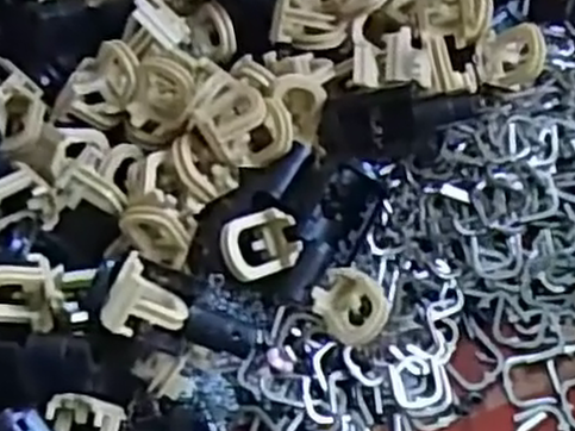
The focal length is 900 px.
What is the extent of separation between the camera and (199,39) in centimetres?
36.2

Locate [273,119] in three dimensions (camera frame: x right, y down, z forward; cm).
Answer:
(-0.5, -3.4, 31.9)

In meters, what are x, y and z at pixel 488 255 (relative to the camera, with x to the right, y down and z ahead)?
(0.075, 0.015, 0.334)

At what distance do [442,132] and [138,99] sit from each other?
11.3 centimetres

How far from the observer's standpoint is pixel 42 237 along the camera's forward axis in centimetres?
30.6

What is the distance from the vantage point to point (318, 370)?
1.032 ft

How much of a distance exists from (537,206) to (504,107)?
4.1cm

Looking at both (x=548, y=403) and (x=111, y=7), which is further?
(x=111, y=7)

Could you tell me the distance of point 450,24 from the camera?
353mm

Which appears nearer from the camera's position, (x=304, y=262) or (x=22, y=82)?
(x=304, y=262)

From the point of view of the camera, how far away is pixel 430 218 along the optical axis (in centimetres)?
33.4

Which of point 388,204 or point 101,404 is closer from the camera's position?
point 101,404

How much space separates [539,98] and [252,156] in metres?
0.116

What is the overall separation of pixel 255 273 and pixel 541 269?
0.352 feet

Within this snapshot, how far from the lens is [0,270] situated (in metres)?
0.290

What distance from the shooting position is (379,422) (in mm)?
313

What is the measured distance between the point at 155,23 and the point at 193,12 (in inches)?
1.33

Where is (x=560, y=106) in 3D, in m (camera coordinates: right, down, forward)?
(0.105, -0.042, 0.344)

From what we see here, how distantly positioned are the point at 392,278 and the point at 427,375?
3.7cm

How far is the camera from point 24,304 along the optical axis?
0.306 meters

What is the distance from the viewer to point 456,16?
35.5 centimetres
